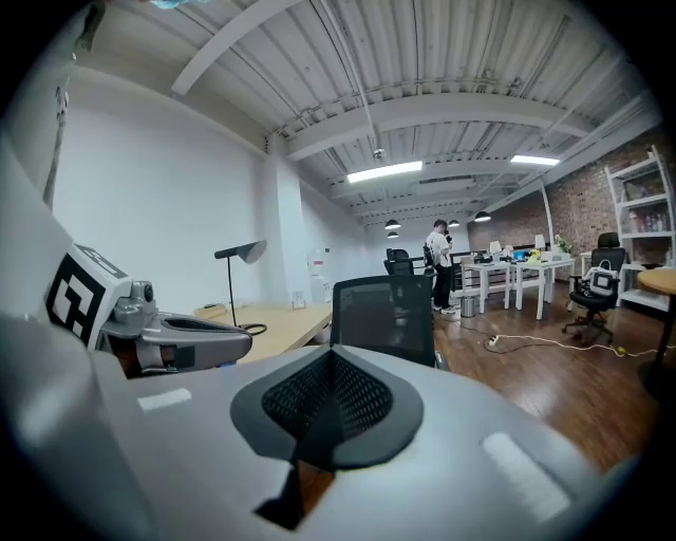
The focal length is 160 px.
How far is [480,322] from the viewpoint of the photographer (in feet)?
5.685

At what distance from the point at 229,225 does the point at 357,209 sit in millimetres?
4247

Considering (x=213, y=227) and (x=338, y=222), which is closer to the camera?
(x=213, y=227)

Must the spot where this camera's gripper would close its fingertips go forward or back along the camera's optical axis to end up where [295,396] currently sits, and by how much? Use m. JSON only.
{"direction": "back", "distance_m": 0.038}

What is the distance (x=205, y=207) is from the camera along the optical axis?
3.859 feet

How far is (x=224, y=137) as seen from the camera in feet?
4.160

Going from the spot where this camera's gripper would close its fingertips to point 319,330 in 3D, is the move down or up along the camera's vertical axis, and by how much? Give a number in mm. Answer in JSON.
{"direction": "down", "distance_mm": 307}

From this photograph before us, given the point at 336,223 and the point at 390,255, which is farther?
the point at 336,223

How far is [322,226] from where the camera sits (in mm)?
3379

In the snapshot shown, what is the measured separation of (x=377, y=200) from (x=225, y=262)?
460.7 cm

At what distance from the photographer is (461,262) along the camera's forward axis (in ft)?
8.645

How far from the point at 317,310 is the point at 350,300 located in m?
0.403

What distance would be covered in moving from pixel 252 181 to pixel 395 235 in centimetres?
444.5

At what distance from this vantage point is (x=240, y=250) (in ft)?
2.512

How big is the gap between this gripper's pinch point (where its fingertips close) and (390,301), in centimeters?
68.8

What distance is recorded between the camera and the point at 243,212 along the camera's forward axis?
5.216 feet

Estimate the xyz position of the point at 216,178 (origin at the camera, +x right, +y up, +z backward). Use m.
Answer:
(-1.190, 0.885, -1.251)

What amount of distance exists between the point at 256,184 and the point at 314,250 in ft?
4.433

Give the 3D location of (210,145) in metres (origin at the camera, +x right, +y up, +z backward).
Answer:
(-1.268, 1.237, -1.135)

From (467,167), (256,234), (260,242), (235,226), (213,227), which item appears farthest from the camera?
(467,167)

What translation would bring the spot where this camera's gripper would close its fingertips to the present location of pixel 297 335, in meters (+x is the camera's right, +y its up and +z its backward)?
(-0.177, -0.281, -0.621)

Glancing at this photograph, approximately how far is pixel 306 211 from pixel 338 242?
142.6cm

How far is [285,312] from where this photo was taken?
1141mm

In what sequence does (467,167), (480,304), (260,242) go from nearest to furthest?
(260,242) < (480,304) < (467,167)

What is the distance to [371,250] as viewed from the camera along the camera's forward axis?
5.316 m

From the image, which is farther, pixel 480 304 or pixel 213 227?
pixel 480 304

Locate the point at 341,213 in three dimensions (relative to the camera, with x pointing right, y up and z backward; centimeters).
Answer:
(18.4, 153.8, -451.6)
